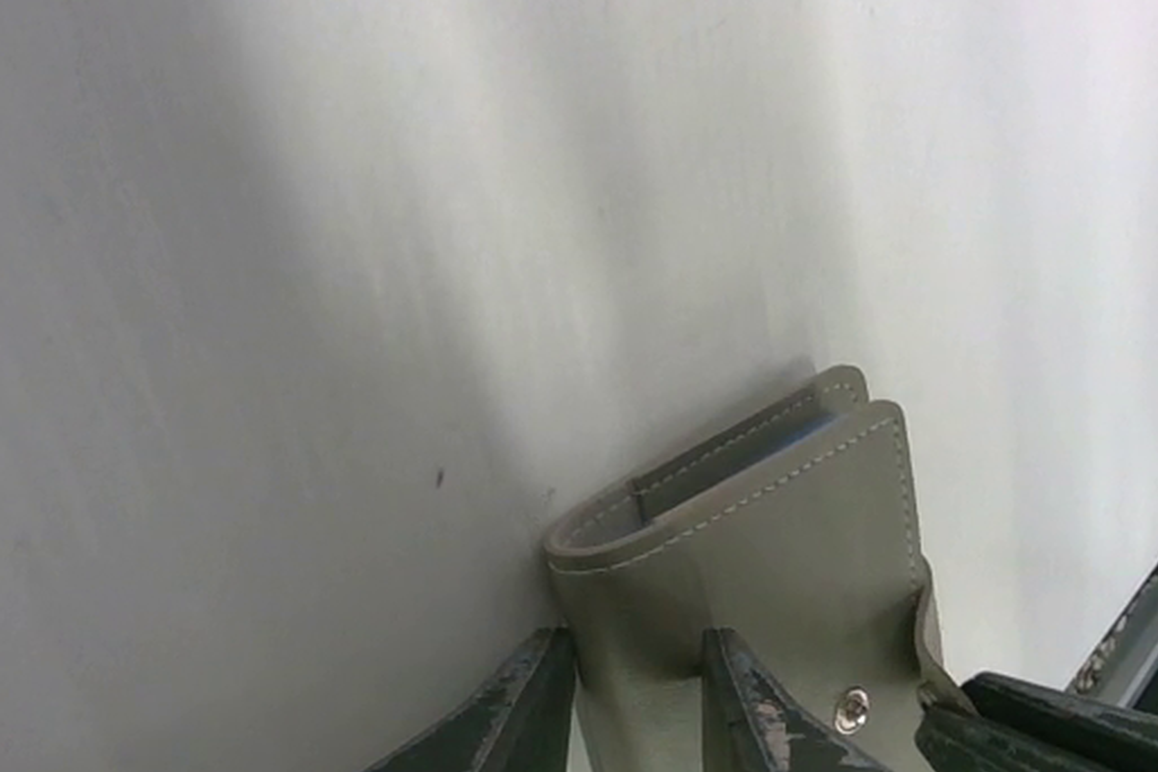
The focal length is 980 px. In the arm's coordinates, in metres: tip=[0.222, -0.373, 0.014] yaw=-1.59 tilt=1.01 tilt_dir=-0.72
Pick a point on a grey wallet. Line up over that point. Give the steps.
Grey wallet: at (752, 538)
Spot straight below the gripper: (625, 646)
Gap right in the picture ≈ 0.018 m
Gap up in the picture ≈ 0.016 m
Picture right, in the arm's axes = (cos(yaw), sin(yaw)) = (cos(-1.59), sin(-1.59)) = (-0.019, -1.000)
Picture up, in the arm's axes = (-sin(yaw), cos(yaw)) = (1.000, -0.019)
Move = gap right × picture right + gap up × picture up = 0.018 × (-0.019, -1.000) + 0.016 × (1.000, -0.019) = (0.016, -0.018) m
Goal = tip + move = (0.222, -0.373) + (0.016, -0.018) = (0.238, -0.391) m
Length of the move = √(0.016² + (-0.018)²) = 0.024 m
Lined up already (within 0.02 m)? 0.024 ≥ 0.02, so no
